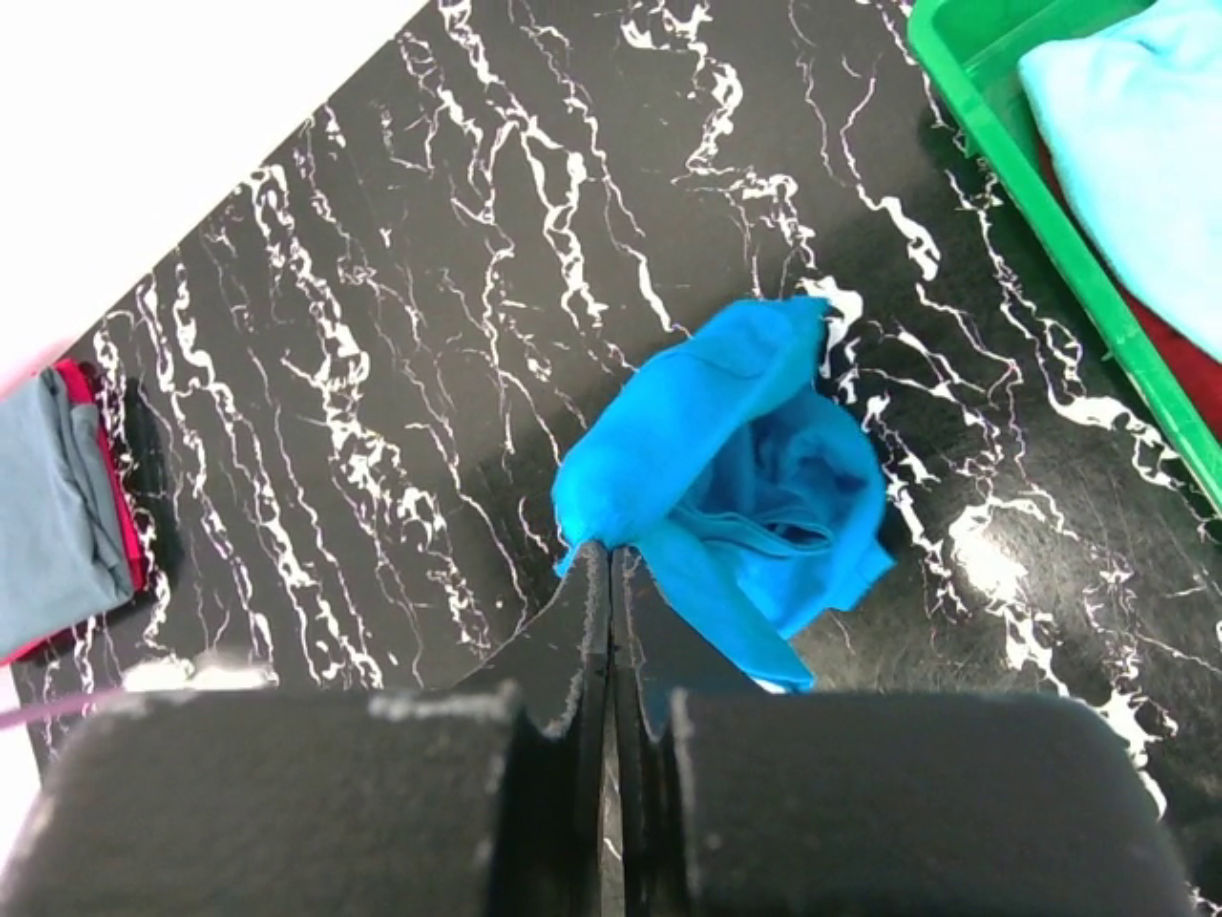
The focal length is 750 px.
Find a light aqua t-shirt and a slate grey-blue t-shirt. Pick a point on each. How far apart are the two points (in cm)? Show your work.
Light aqua t-shirt: pixel (1146, 153), depth: about 31.2 cm
Slate grey-blue t-shirt: pixel (48, 505), depth: about 64.1 cm
Offset across the image: about 73.6 cm
Depth offset = 64.1 - 31.2 = 32.9 cm
Total distance = sqrt(offset across the image^2 + depth offset^2) = sqrt(73.6^2 + 32.9^2) = 80.6 cm
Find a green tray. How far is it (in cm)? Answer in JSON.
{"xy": [995, 134], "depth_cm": 33.0}
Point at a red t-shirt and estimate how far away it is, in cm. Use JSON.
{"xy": [1184, 363], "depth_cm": 31.6}
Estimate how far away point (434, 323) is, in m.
0.532
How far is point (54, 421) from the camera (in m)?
0.642
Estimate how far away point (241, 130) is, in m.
0.572
